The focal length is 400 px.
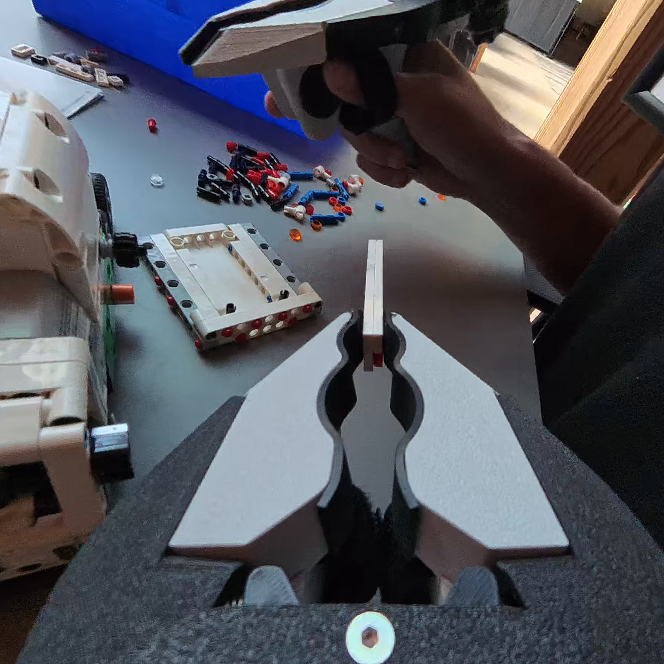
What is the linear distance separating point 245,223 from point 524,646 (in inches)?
11.27

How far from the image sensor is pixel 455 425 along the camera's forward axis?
0.084 meters

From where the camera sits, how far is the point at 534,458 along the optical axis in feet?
0.242

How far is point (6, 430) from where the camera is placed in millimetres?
94

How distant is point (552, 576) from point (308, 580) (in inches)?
4.56

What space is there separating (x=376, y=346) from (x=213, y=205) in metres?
0.212

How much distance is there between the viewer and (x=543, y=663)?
0.042 meters

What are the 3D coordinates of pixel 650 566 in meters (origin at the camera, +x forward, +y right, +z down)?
(0.053, 0.049, 0.036)

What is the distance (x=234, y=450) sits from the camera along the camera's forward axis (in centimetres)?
8.3

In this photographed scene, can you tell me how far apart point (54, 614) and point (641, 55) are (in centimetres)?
83.9

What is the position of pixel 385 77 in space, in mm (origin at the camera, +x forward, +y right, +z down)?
(228, 32, -137)

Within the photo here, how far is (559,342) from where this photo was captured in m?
0.276

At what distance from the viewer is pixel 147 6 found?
380 mm

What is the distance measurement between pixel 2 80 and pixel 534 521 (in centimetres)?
42.3

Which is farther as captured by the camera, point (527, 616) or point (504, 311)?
point (504, 311)

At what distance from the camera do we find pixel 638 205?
0.239m

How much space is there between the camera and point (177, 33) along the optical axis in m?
0.387

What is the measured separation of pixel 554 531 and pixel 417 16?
23.5 centimetres

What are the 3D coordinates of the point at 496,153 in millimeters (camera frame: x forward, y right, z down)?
(272, 115, -120)
